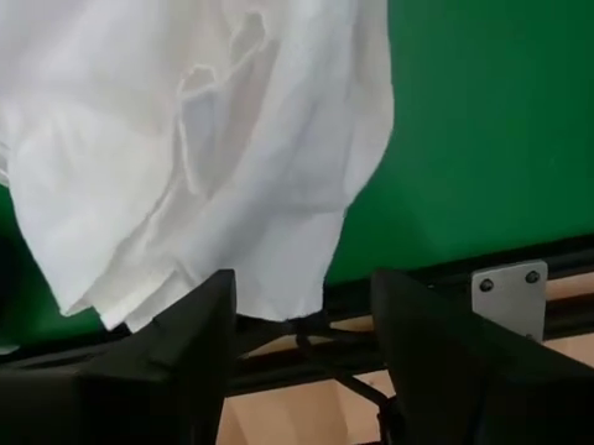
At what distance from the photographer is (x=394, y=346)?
0.095 m

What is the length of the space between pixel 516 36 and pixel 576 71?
43mm

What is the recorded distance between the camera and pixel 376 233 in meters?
0.278

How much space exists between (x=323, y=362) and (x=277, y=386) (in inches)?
1.60

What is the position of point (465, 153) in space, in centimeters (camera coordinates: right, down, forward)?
(10.6, -4.3, 25.9)

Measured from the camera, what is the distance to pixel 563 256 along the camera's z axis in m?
0.279

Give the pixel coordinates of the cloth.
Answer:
(182,136)

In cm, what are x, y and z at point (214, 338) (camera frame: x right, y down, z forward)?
(-1.7, 2.4, 8.2)

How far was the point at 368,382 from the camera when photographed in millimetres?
304

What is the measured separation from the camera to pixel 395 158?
25.8 cm

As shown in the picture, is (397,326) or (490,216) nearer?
(397,326)

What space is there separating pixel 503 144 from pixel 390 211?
0.261 feet

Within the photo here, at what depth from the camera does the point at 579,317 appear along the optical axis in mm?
299

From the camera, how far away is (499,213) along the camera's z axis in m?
0.277

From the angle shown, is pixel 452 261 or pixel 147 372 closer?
pixel 147 372

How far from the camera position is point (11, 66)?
0.554 feet

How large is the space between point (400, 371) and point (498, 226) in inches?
8.74

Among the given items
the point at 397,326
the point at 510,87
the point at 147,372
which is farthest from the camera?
the point at 510,87
